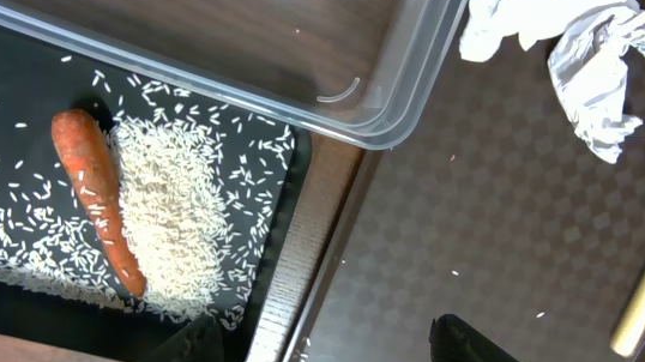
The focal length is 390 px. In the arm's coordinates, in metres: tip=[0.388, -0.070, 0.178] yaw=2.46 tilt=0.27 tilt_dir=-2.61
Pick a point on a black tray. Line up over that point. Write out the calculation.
Black tray: pixel (17, 71)
Spot straight below the gripper: (296, 193)
Offset right in the image ~ -0.175 m
Offset up in the image ~ 0.079 m
Image right, in the arm's axes = (cos(yaw), sin(yaw)) = (cos(2.46), sin(2.46)) = (-0.777, 0.630)
Image up, in the arm's axes = (-sin(yaw), cos(yaw)) = (-0.630, -0.777)
Move = offset right * image right + offset up * image up = -0.175 * (-0.777, 0.630) + 0.079 * (-0.630, -0.777) = (0.086, -0.172) m
Target = tip + move = (0.388, -0.070) + (0.086, -0.172) = (0.474, -0.242) m
Distance to move = sqrt(0.086**2 + (-0.172)**2) = 0.192 m
Already lined up (within 0.02 m)? 0.192 >= 0.02, so no
